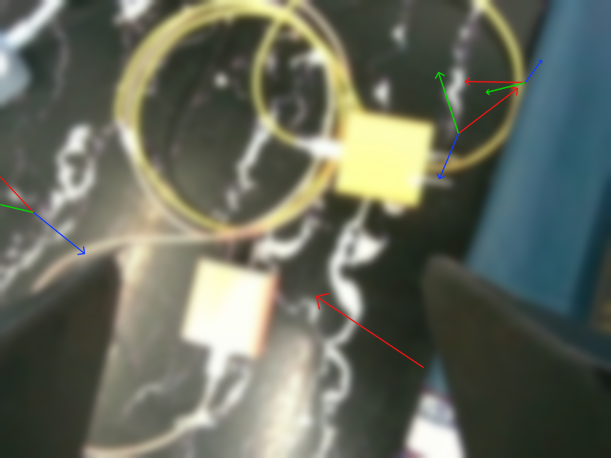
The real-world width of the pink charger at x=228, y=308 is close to 4.2 cm.
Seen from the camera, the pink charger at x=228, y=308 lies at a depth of 26.4 cm.
